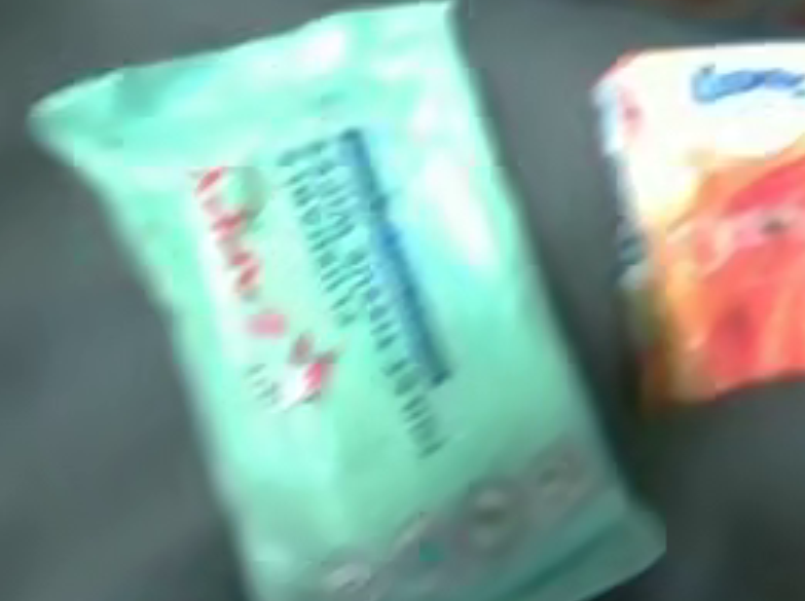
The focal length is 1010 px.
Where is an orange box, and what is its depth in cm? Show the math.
Location: (754, 269)
Endpoints: (719, 47), (770, 376)
Apparent span = √((770 − 719)² + (376 − 47)²) = 333 px
True span ≈ 6.9 cm
Depth = focal length × true span / apparent span = 1010 × 6.9 / 333 = 20.9 cm
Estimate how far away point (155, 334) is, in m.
0.193
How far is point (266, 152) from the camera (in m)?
0.194
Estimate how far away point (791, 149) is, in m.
0.211
